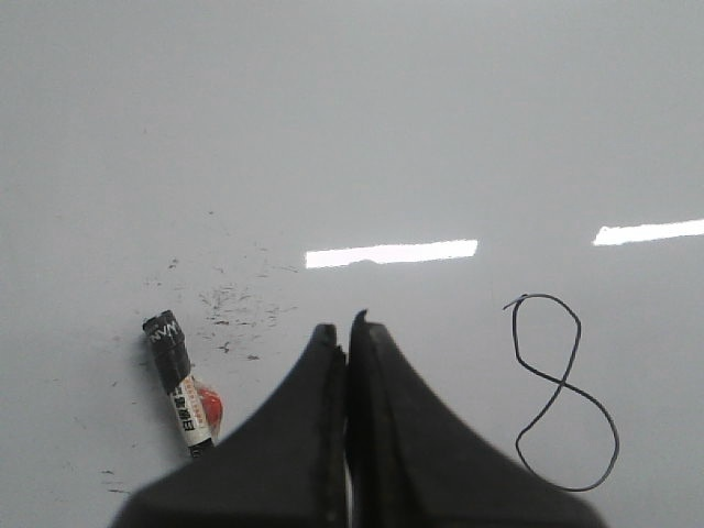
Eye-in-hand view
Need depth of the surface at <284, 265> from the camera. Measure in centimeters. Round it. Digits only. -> 37
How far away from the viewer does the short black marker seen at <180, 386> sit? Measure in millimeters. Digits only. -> 326
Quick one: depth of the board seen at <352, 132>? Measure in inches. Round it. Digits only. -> 15
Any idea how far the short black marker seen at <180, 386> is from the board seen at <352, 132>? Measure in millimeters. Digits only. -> 202
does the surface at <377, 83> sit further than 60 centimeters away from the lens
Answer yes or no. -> no
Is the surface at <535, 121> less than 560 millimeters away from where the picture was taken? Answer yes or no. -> yes
